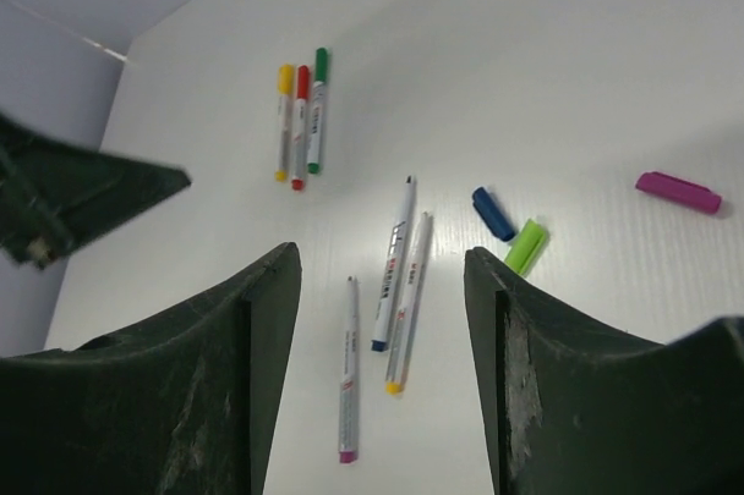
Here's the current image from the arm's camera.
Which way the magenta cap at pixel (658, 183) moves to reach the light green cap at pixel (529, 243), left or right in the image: left.
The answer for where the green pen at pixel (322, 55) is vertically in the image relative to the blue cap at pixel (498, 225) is up.
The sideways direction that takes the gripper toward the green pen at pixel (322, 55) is left.
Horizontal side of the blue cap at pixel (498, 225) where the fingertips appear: left
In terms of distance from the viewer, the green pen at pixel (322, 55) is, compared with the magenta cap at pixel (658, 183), farther.
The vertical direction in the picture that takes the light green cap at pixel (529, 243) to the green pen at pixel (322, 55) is up.
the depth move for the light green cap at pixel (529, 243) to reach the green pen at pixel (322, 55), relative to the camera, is farther
